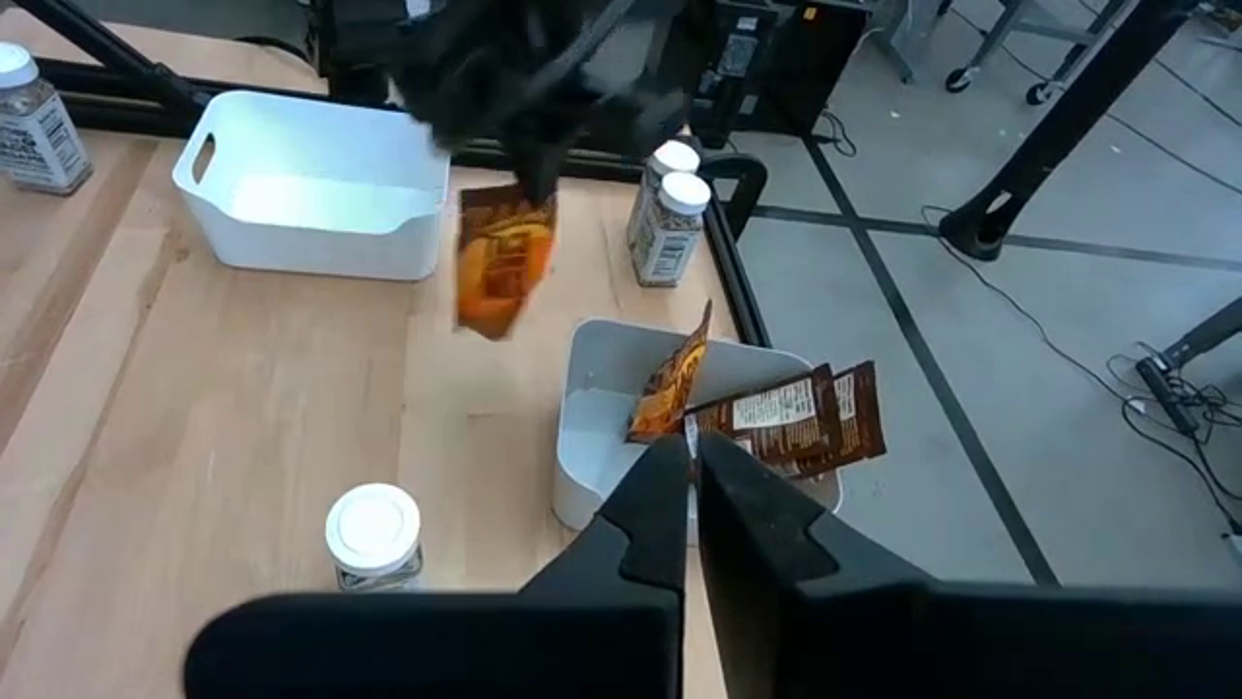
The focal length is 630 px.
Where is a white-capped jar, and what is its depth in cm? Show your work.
Pixel: (373, 515)
Edge pixels: (326, 537), (418, 537)
Size in pixels = 418 − 326 = 92 px
Physical size ≈ 4.3 cm
Distance = focal length × physical size ÷ size in pixels = 630 × 4.3 ÷ 92 = 29.4 cm
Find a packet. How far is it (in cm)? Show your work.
Pixel: (507, 239)
Edge pixels: (458, 259), (545, 264)
Size in pixels = √((545 − 458)² + (264 − 259)²) = 87 px
Physical size ≈ 5.9 cm
Distance = focal length × physical size ÷ size in pixels = 630 × 5.9 ÷ 87 = 42.7 cm
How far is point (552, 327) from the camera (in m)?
0.554
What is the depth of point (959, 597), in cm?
3.6
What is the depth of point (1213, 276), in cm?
263.5
